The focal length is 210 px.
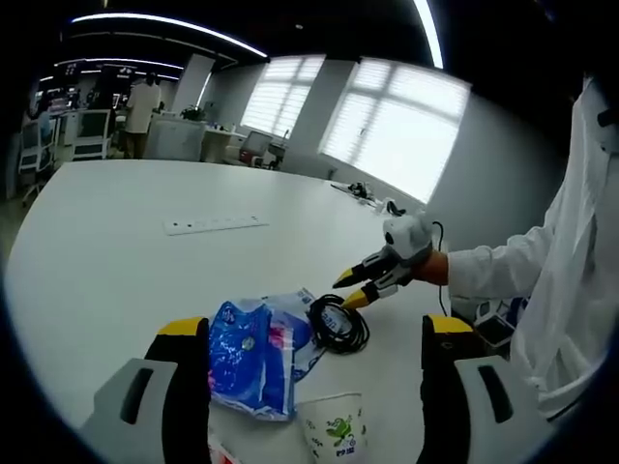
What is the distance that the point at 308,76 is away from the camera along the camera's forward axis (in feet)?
9.516

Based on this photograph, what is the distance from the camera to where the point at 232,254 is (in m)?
0.380

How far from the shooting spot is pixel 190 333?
0.072 metres

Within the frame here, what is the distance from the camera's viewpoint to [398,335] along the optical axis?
340 mm

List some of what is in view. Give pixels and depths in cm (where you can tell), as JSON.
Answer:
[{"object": "crinkled blue-and-white plastic pack", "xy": [253, 354], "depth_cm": 18.2}, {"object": "flat white power strip", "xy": [215, 224], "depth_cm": 44.6}, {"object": "smooth white table", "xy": [116, 261]}, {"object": "black cable", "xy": [338, 324]}, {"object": "white paper cup", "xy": [334, 428]}]

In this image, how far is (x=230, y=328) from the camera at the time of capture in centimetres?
20.0

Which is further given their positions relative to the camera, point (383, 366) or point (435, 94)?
point (435, 94)

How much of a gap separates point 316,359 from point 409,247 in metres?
0.211

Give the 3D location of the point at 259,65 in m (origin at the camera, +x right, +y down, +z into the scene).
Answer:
(-1.331, -3.911, 3.530)

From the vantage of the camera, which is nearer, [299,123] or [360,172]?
[360,172]

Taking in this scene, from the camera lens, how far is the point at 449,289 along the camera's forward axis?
0.963 ft

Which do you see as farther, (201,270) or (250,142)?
(250,142)

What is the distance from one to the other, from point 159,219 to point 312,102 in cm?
323.5

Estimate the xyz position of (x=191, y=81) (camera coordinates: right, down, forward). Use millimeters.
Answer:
(-3296, -3920, 3537)

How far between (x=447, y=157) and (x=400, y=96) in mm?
1031

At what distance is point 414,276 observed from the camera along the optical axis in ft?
1.039

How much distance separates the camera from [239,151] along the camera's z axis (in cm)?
285.8

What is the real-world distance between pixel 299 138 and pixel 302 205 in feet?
8.662
